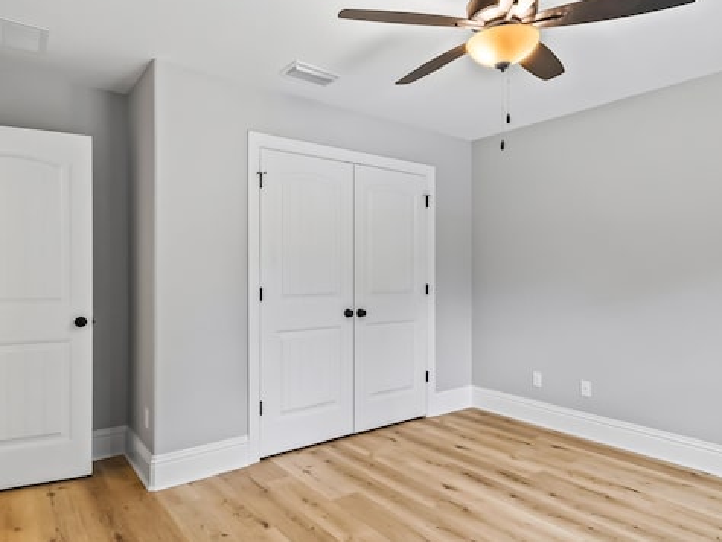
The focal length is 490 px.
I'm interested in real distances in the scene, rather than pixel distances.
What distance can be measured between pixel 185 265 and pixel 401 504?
184 centimetres

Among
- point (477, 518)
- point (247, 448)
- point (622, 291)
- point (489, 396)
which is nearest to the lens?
point (477, 518)

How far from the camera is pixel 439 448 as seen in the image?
11.7ft

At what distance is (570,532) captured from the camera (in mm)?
2472

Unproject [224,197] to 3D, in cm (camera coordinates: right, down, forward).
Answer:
(-88, -48, 306)

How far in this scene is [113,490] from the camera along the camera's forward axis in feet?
8.80

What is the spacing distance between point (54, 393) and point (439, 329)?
304 centimetres

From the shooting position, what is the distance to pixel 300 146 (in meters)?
3.43

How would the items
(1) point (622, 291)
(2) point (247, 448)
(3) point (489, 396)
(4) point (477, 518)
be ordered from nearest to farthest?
(4) point (477, 518) → (2) point (247, 448) → (1) point (622, 291) → (3) point (489, 396)

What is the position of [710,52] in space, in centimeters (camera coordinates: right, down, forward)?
(198, -125, 297)

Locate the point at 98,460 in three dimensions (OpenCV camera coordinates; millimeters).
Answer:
(-1752, 1263, 3092)

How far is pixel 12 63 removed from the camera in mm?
2767

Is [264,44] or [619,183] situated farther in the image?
[619,183]

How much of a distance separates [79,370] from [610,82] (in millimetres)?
3865

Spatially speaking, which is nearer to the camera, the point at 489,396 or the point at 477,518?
the point at 477,518

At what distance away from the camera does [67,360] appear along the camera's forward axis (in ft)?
9.19

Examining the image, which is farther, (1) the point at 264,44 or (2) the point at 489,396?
(2) the point at 489,396

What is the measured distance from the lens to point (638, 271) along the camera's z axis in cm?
362

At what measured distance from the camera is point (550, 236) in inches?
163

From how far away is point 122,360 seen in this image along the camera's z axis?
3235 millimetres

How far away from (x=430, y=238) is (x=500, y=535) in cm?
249

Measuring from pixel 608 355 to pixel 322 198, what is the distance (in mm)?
2407

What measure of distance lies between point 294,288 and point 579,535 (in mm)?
2129
